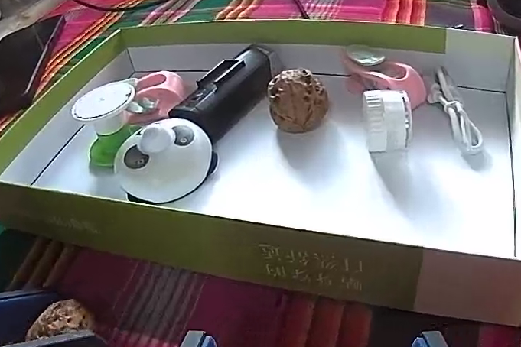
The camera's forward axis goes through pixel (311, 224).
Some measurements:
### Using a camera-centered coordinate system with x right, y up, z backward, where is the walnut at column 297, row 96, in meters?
[-0.005, 0.058, -0.209]

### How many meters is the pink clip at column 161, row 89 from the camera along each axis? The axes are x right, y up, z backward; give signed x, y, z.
[-0.078, 0.071, -0.233]

